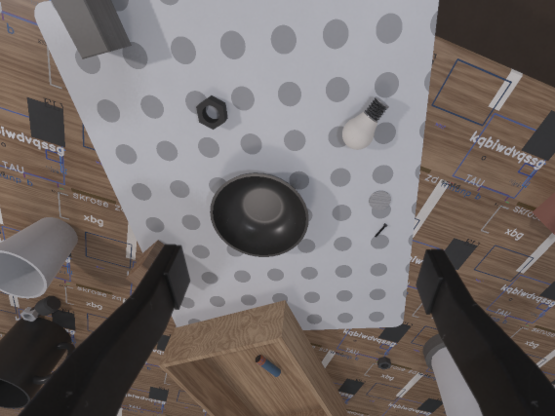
> In 3D, how far are the fingertips from the cup at (37, 250)?
approx. 36 centimeters
> Hey, is the hand aimed at the bulb to within about 3.7 centimeters?
nope
> Going 40 centimeters along the direction the fingers point: short of the block at (92, 25) still?
nope
> Tell me the sideways offset of the coin relative to the end effector.
right 8 centimeters
> Find: distance between gripper tips and the bowl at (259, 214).
approx. 26 centimeters
> Is the nut at (209, 120) less than 11 centimeters from the gripper's fingertips?
nope
> The block at (92, 25) is on the left or the right of the end effector?
left
